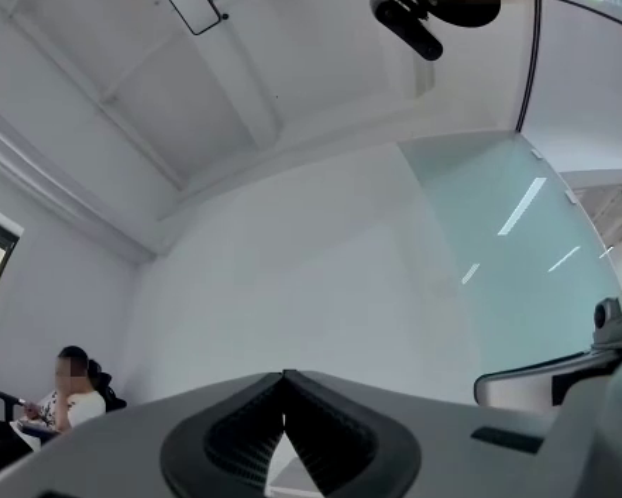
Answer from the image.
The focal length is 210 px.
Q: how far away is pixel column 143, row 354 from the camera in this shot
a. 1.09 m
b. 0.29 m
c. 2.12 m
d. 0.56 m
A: a
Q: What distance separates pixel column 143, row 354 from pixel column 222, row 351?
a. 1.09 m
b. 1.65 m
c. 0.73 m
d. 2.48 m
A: c
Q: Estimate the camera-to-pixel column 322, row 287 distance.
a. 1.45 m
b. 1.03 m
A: b
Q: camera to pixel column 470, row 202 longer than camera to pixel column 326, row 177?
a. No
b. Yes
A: a
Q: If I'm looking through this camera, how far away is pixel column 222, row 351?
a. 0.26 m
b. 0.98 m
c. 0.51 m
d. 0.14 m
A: b
